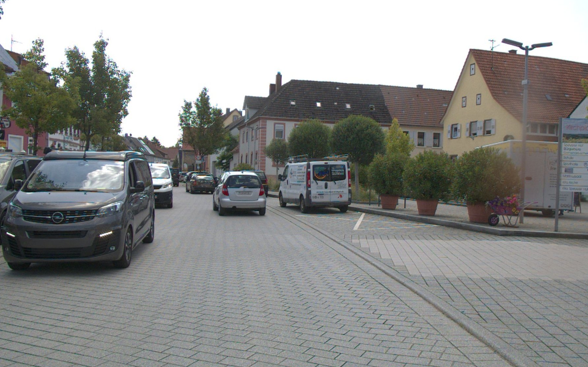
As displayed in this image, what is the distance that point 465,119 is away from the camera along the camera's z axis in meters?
49.3

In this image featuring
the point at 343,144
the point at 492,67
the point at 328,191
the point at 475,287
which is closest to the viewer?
the point at 475,287

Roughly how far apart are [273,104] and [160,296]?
2050 inches

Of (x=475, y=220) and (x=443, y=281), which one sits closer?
(x=443, y=281)

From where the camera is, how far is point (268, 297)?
698 centimetres

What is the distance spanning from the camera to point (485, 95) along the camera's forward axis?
153ft

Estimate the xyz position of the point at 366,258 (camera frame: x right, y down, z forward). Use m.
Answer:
(1.39, 1.37, 10.10)

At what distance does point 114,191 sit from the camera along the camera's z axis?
938 cm

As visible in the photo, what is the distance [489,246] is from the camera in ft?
38.5

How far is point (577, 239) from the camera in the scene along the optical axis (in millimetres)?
12998

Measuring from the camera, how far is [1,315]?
5.99m

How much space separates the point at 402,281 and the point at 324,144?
1018 inches

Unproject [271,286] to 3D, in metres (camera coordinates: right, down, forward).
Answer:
(-0.32, 1.42, 7.65)

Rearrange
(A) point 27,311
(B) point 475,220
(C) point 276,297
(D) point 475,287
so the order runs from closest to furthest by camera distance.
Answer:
(A) point 27,311, (C) point 276,297, (D) point 475,287, (B) point 475,220

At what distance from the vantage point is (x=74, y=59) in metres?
22.1

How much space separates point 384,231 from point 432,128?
1877 inches

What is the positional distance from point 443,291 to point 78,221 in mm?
5756

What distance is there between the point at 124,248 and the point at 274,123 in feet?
158

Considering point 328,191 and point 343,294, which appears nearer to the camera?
point 343,294

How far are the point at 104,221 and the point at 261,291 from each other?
3.14 metres

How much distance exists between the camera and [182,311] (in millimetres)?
6299

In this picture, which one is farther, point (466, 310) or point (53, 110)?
point (53, 110)

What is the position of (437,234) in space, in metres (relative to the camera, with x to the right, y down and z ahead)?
(3.75, 1.27, 13.83)
